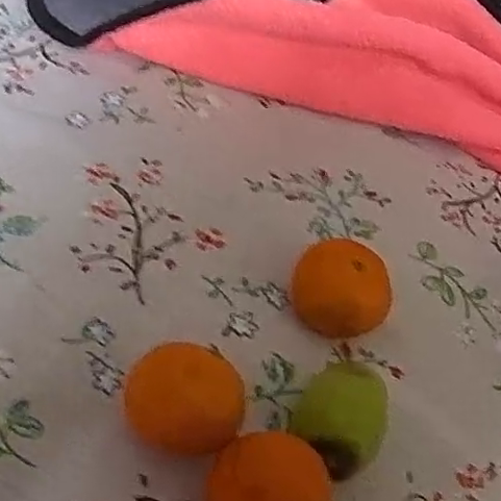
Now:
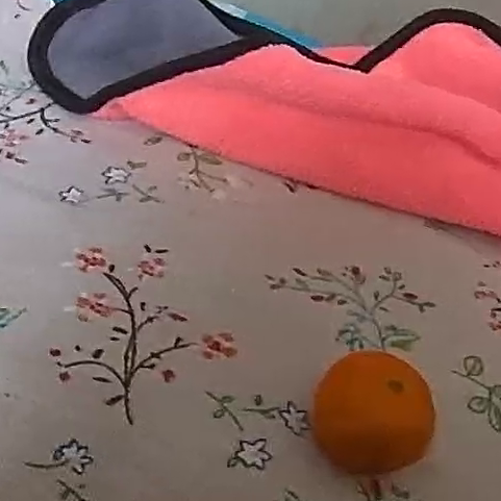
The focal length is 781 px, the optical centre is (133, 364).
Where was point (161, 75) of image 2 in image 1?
[147, 12]
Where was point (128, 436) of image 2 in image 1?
[141, 314]
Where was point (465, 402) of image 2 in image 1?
[419, 281]
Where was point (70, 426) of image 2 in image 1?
[93, 308]
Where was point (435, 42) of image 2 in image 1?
out of view
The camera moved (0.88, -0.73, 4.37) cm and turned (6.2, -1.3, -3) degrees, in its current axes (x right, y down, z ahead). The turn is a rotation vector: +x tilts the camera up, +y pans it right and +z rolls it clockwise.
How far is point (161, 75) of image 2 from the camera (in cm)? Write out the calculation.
Same point in image 1: (147, 12)
Lens distortion: too large to triangulate
Depth by eye ≈ 25.4 cm
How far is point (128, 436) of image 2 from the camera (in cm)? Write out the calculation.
Same point in image 1: (141, 314)
Lens distortion: small
Corrected for the turn = (141, 314) rotated by (-6.2, 1.3, 3) degrees = (159, 400)
Parallax in y = 400 − 436 = -36 px
Pixels from centre = 400 − 364 = 36 px
Depth = (focal length × move down − pixels from centre × move ahead) ÷ parallax = (781 × (-0.73) − 36 × 4.37) ÷ (-36) = (-570.13 − 157.32) ÷ (-36) = -727.45 ÷ (-36) = 20.2 cm
